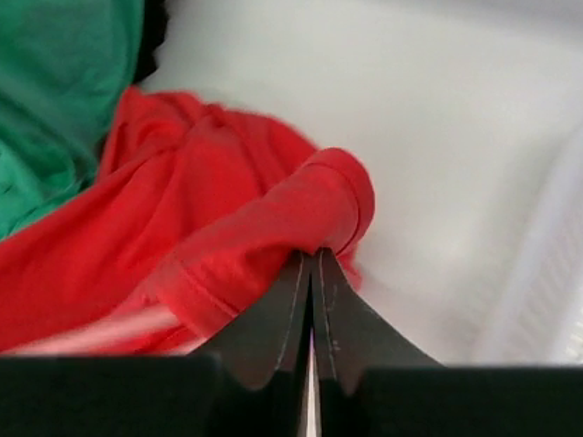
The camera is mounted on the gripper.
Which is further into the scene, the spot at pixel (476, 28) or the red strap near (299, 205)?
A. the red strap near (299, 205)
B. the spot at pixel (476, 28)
B
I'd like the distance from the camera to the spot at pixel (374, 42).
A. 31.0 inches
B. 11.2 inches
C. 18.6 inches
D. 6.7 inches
C
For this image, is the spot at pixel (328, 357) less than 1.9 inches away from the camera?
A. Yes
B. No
B
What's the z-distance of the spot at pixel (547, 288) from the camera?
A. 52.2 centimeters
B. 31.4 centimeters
B
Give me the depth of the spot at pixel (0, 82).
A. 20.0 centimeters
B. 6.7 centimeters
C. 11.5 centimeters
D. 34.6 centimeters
D
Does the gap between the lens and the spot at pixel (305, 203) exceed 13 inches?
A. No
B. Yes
A
